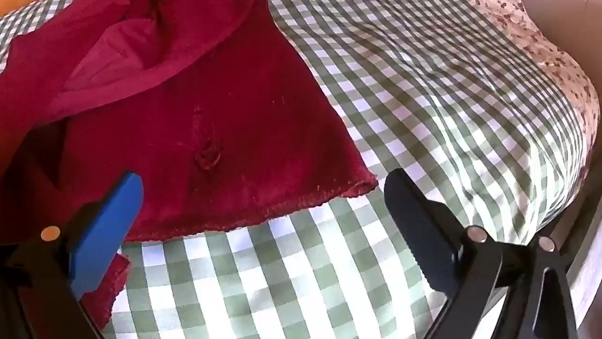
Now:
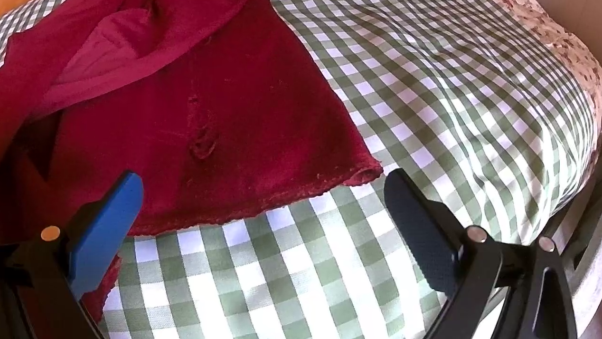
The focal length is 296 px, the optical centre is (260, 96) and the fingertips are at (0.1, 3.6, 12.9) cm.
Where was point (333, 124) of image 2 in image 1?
[331, 139]
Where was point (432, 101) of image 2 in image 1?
[425, 118]
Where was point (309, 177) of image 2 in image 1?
[309, 188]
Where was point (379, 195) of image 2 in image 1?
[375, 205]
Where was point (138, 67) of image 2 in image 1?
[144, 78]
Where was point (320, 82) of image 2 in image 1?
[319, 97]
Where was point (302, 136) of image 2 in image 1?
[302, 150]
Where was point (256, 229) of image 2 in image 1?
[258, 236]
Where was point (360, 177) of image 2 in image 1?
[356, 189]
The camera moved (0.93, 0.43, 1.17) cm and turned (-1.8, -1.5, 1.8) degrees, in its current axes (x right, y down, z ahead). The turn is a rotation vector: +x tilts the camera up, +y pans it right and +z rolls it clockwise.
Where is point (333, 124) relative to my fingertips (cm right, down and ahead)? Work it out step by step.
Match in image 1: (331, 139)
Lens distortion: small
Without the rotation = (331, 139) rotated by (1.8, 1.5, -1.8) degrees = (340, 127)
Disparity in x = 340 - 333 = 7 px, too small to triangulate
Estimated depth ≈ 22.0 cm
Right of the camera = (x - centre x) · depth / focal length = (333 - 260) · 22.0 / 296 = 5.4 cm
Down from the camera = (y - centre y) · depth / focal length = (124 - 96) · 22.0 / 296 = 2.1 cm
From the fingertips = (right, down, depth) - fingertips = (5.4, 2.1, 22.0) - (0.1, 3.6, 12.9) = (5.3, -1.5, 9.1) cm
Between the fingers? no
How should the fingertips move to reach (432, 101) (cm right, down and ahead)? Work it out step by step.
Match in image 1: (425, 118)
Lens distortion: too large to triangulate
Estimated depth ≈ 23.4 cm
Right of the camera ≈ 15.5 cm
Down from the camera ≈ 0.4 cm
From the fingertips = (right, down, depth) - fingertips = (15.5, 0.4, 23.4) - (0.1, 3.6, 12.9) = (15.4, -3.2, 10.5) cm
Between the fingers? no
